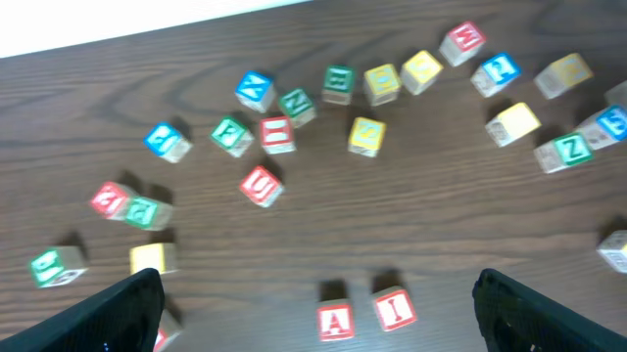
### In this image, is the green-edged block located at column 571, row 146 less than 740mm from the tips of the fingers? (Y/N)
Y

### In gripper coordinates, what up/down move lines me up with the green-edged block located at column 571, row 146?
38mm down

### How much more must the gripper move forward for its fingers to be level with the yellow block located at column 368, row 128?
~244mm

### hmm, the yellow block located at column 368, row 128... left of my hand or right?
Right

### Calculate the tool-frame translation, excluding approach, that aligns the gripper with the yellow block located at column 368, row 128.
54mm right, 28mm down

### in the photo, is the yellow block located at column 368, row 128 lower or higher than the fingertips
Higher

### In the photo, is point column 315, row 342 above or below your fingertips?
Below

